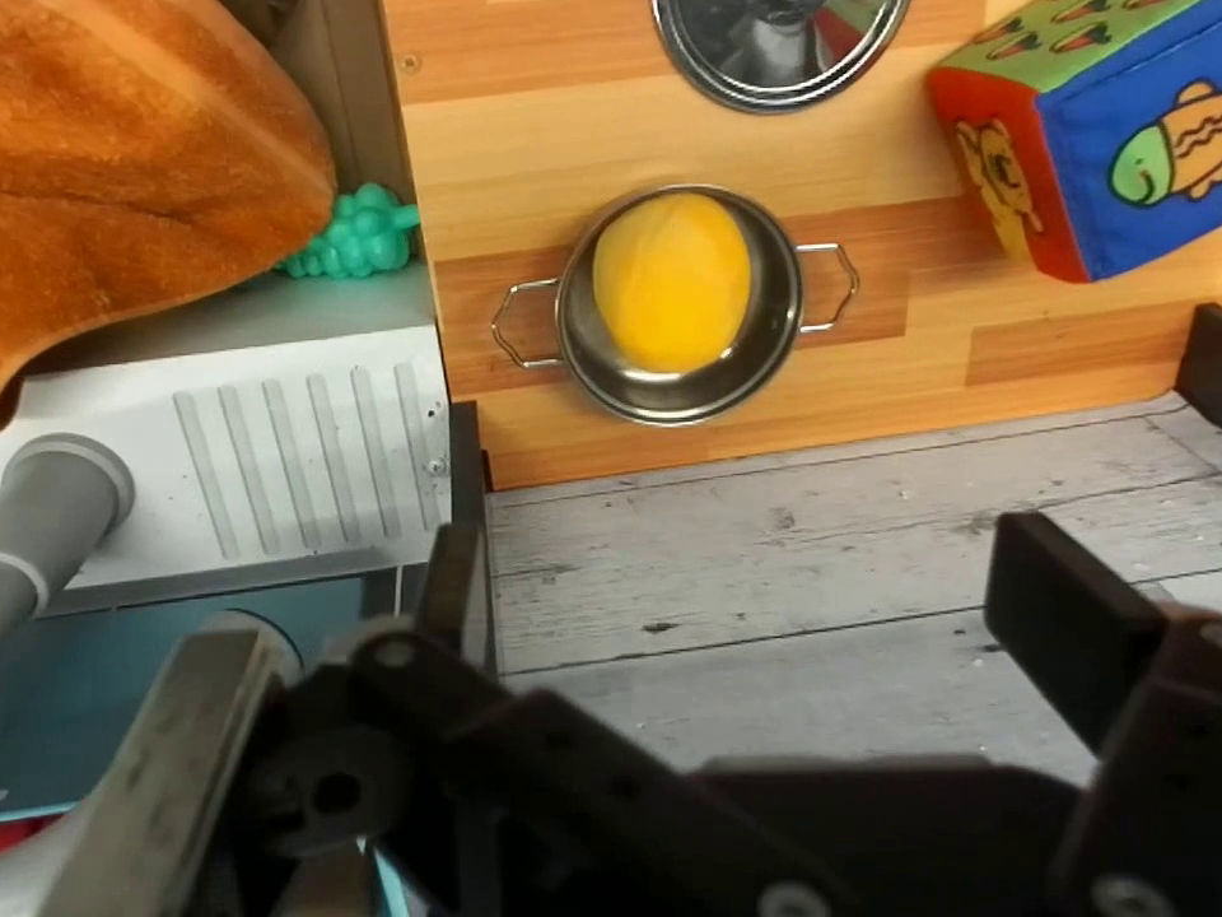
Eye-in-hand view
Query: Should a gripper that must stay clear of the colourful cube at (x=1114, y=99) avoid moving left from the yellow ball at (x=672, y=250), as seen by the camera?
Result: no
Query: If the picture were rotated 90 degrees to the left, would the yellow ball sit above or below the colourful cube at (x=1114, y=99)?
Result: below
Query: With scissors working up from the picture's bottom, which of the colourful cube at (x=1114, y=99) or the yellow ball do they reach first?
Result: the yellow ball
